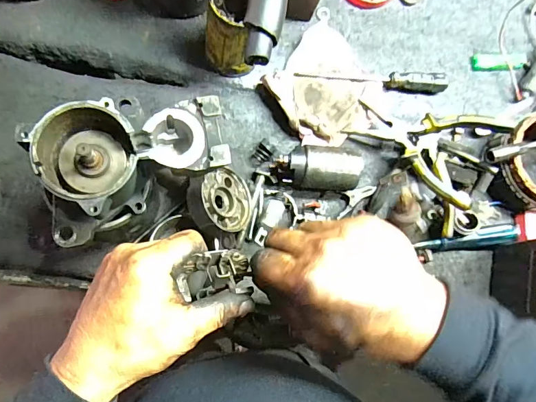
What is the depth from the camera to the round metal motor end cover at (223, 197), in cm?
49.0
